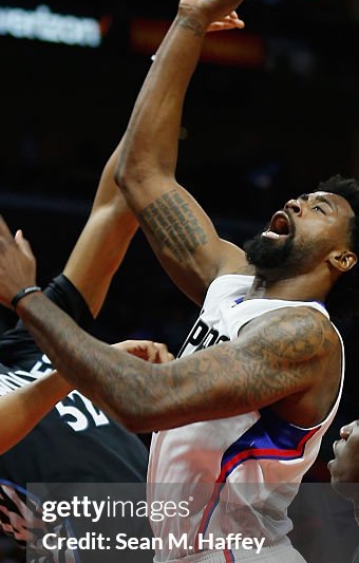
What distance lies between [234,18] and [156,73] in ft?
1.36

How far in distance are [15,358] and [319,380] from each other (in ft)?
4.52

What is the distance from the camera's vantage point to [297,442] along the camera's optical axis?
3692 millimetres

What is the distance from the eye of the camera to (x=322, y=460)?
8.43 m

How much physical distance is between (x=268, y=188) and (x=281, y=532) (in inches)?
782

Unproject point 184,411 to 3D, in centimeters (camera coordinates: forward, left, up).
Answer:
(342, -1, -29)

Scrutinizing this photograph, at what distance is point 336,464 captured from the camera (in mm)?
3629

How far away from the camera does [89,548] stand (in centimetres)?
408

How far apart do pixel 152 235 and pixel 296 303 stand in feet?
1.81

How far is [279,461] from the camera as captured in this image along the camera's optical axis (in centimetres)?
367

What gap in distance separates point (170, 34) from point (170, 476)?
1229 millimetres

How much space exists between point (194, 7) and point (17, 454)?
4.40 ft

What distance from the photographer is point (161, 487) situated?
12.3 ft

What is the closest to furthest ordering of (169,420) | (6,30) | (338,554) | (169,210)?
(169,420) → (169,210) → (338,554) → (6,30)

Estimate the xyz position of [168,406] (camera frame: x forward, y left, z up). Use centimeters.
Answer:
(341, 2, -28)

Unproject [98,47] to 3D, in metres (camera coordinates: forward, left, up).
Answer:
(21.72, 1.15, 3.34)

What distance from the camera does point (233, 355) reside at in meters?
3.53

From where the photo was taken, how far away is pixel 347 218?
397 centimetres

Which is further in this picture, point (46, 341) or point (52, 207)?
point (52, 207)

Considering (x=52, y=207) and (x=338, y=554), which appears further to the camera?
(x=52, y=207)

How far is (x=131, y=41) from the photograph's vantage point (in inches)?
865

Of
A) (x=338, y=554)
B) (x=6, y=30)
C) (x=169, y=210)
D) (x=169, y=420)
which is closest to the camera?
(x=169, y=420)

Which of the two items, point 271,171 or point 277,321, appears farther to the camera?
point 271,171
